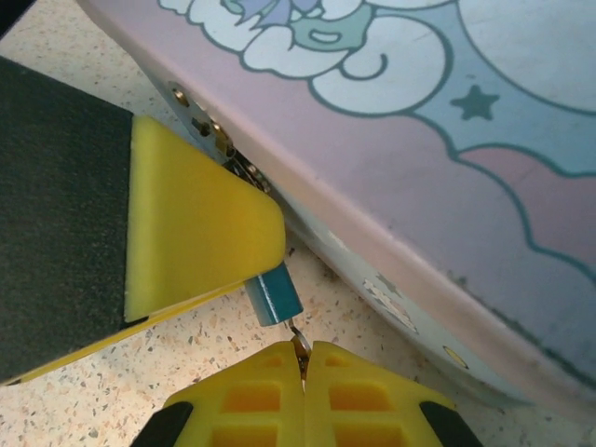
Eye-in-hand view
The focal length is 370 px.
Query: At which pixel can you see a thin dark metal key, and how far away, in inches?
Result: [298, 347], 3.4 inches
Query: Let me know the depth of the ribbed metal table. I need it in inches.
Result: No ribbed metal table visible.
